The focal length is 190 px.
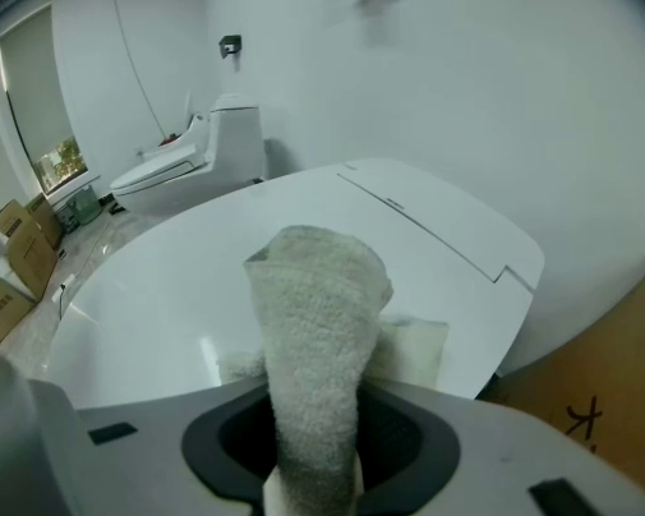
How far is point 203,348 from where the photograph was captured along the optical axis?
0.130 meters

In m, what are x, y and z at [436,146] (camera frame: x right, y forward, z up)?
(0.289, 0.421, 0.290)

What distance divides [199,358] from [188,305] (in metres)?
0.056

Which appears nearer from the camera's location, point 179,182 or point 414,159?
point 414,159

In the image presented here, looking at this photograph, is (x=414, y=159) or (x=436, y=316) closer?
(x=436, y=316)

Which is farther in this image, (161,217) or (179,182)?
(161,217)

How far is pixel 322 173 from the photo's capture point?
0.357m

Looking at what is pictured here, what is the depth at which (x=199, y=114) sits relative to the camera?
124.9cm

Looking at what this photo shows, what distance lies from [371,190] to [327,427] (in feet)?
1.015

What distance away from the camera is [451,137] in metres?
0.380

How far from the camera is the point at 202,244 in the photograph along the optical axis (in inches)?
8.53

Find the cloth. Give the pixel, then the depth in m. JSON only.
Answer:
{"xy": [317, 300], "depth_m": 0.078}

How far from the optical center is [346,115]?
0.588 meters

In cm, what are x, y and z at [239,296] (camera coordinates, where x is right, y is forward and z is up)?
(-7.5, 16.3, -3.4)

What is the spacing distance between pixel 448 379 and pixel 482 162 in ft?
1.568

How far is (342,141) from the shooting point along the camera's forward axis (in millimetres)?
656

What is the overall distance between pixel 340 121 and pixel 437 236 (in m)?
0.614

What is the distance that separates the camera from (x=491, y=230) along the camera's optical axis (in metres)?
0.240
